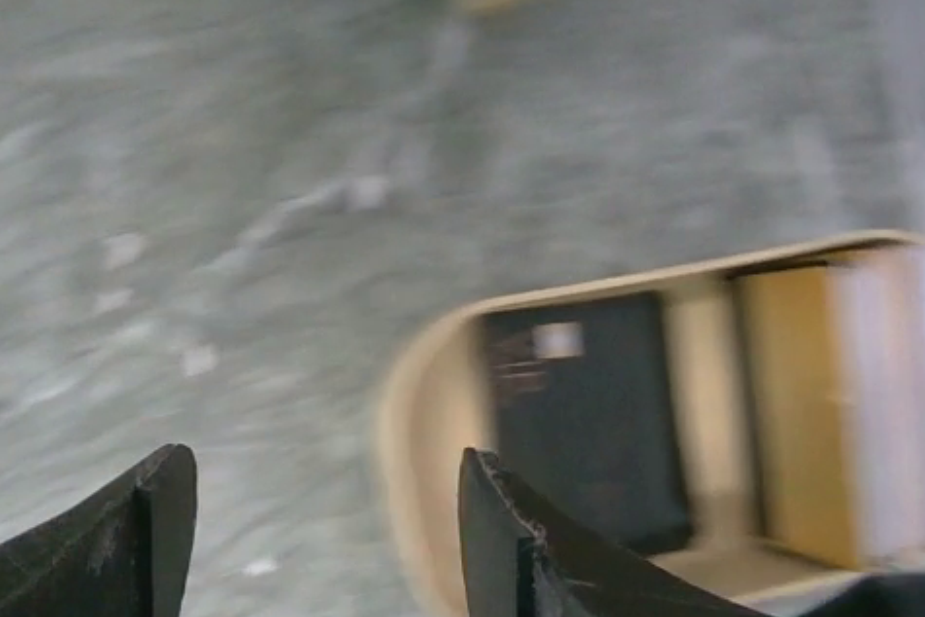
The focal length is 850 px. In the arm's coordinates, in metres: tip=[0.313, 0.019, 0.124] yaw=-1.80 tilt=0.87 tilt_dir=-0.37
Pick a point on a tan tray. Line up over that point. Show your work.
Tan tray: at (787, 563)
Where the gripper would land: (279, 421)
Error right in the image ≈ 0.155 m
Error up in the image ≈ -0.044 m
Image right, in the arm's axes = (cos(yaw), sin(yaw)) = (cos(-1.80), sin(-1.80)) = (-0.227, -0.974)
Image up, in the arm's axes = (-sin(yaw), cos(yaw)) = (0.974, -0.227)
Move = error right × image right + error up × image up = 0.155 × (-0.227, -0.974) + (-0.044) × (0.974, -0.227) = (-0.078, -0.141) m
New position = tip + move = (0.313, 0.019) + (-0.078, -0.141) = (0.235, -0.122) m
Distance to move = √((-0.078)² + (-0.141)²) = 0.161 m
Lined up already (within 0.02 m)? 0.161 ≥ 0.02, so no
